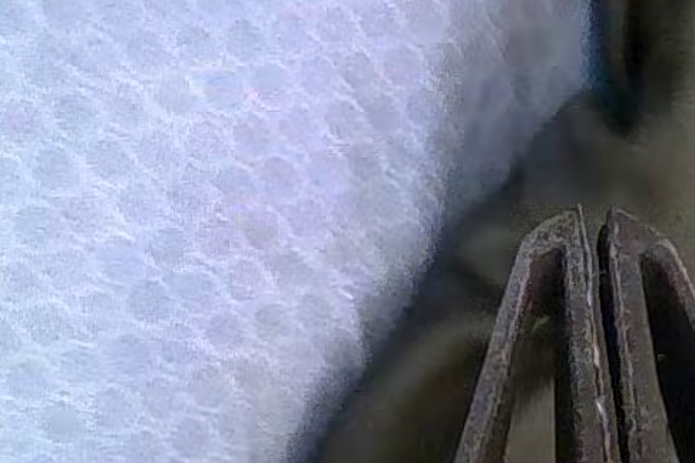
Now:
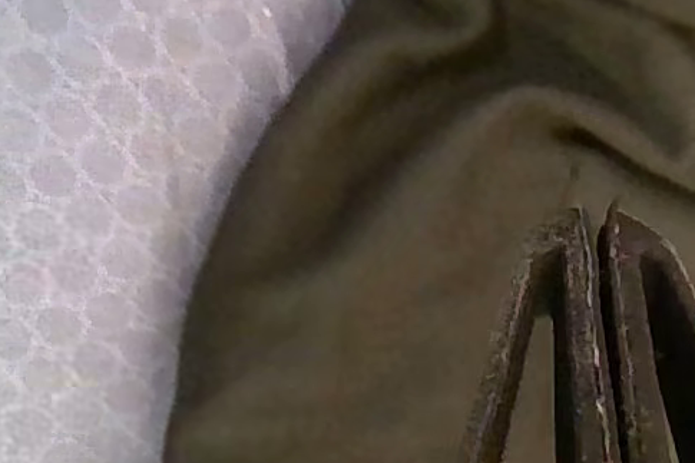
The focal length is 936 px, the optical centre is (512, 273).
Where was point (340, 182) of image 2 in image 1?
[408, 449]
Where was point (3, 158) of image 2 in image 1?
[98, 435]
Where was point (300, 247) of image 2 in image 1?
out of view
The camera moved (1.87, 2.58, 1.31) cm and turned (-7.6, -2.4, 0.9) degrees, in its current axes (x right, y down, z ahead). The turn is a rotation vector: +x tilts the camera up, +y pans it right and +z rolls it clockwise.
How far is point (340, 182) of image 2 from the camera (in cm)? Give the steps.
Match in image 1: (408, 449)
Lens distortion: small
Corrected for the turn = (408, 449) rotated by (7.6, 2.4, -0.9) degrees = (451, 324)
Parallax in y = 324 − 182 = 142 px
Pixels from centre = 324 − 273 = 51 px
Depth = (focal length × move down − pixels from centre × move ahead) ÷ parallax = (936 × 2.58 − 51 × 1.31) ÷ 142 = (2414.88 − 66.81) ÷ 142 = 2348.07 ÷ 142 = 16.5 cm
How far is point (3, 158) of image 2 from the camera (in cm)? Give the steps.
Match in image 1: (98, 435)
Lens distortion: small
Corrected for the turn = (98, 435) rotated by (7.6, 2.4, -0.9) degrees = (151, 314)
Parallax in y = 314 − 158 = 156 px
Pixels from centre = 314 − 273 = 41 px
Depth = (focal length × move down − pixels from centre × move ahead) ÷ parallax = (936 × 2.58 − 41 × 1.31) ÷ 156 = (2414.88 − 53.71) ÷ 156 = 2361.17 ÷ 156 = 15.1 cm
